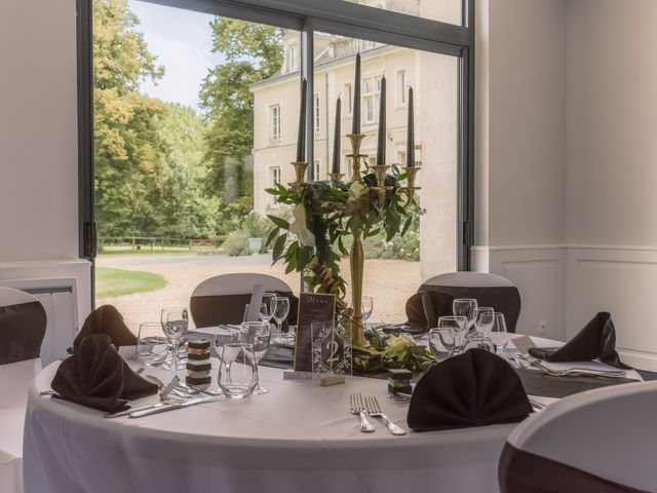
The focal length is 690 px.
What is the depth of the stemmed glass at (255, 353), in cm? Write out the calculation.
Endpoints: (255, 321), (255, 394)
Actual size ≈ 17.7 cm
Size in the image = 394 − 321 = 73 px
Depth = focal length × actual size ÷ size in the image = 690 × 17.7 ÷ 73 = 167.3 cm
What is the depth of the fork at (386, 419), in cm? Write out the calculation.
Endpoints: (366, 397), (401, 435)
Actual size ≈ 10.4 cm
Size in the image = √((401 − 366)² + (435 − 397)²) = 52 px
Depth = focal length × actual size ÷ size in the image = 690 × 10.4 ÷ 52 = 138.0 cm
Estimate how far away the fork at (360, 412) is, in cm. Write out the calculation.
Endpoints: (353, 392), (367, 432)
Actual size ≈ 8.6 cm
Size in the image = √((367 − 353)² + (432 − 392)²) = 42 px
Depth = focal length × actual size ÷ size in the image = 690 × 8.6 ÷ 42 = 141.3 cm
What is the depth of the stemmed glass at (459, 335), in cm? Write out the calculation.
Endpoints: (453, 315), (453, 352)
Actual size ≈ 8.7 cm
Size in the image = 352 − 315 = 37 px
Depth = focal length × actual size ÷ size in the image = 690 × 8.7 ÷ 37 = 162.2 cm
